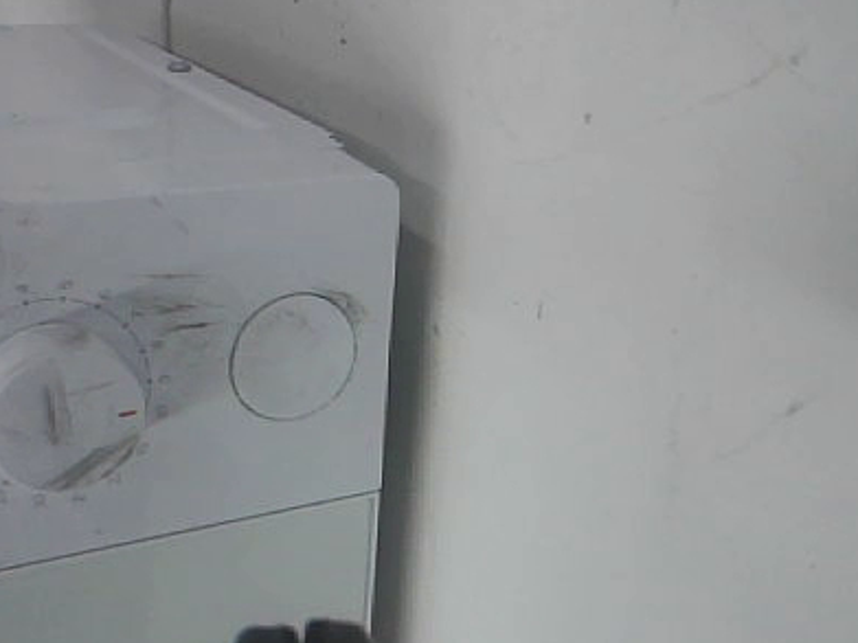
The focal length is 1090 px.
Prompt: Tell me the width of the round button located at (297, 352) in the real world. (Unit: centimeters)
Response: 3.5 centimeters

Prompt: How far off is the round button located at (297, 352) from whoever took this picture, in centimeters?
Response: 28.3 centimeters

